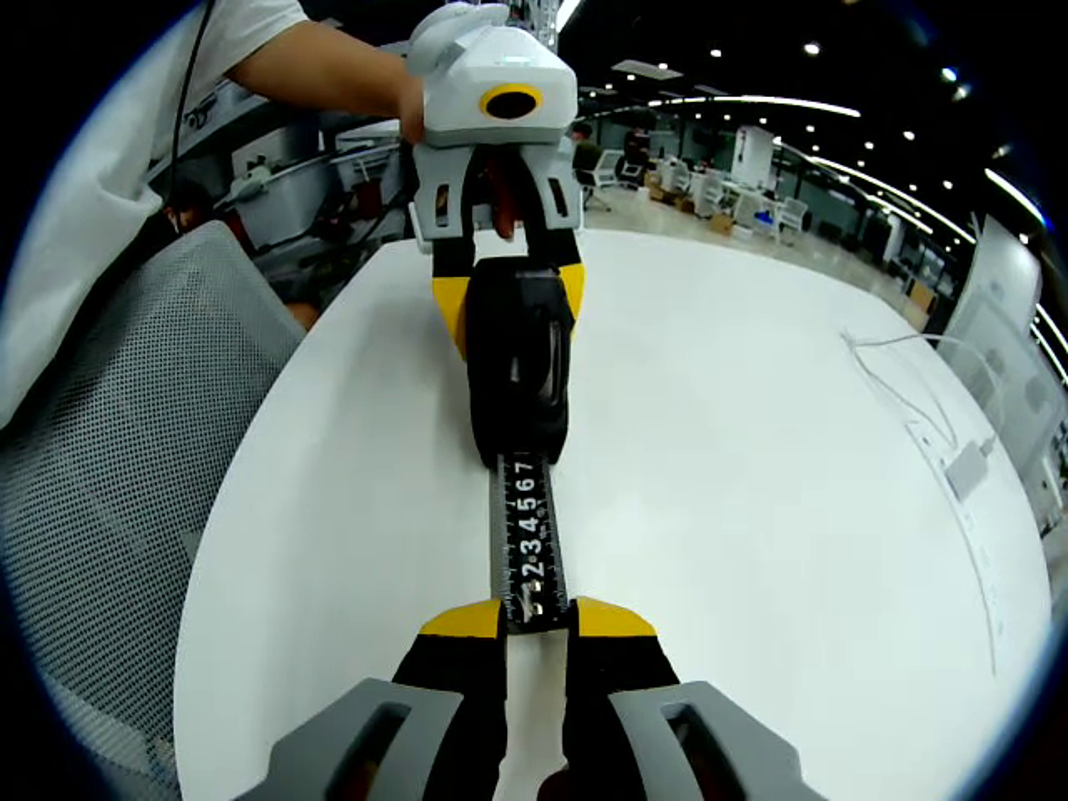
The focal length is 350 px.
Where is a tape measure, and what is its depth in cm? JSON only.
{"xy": [531, 591], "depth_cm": 11.7}
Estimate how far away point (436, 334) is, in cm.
25.3
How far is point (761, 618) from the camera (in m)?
0.116
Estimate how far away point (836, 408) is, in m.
0.216
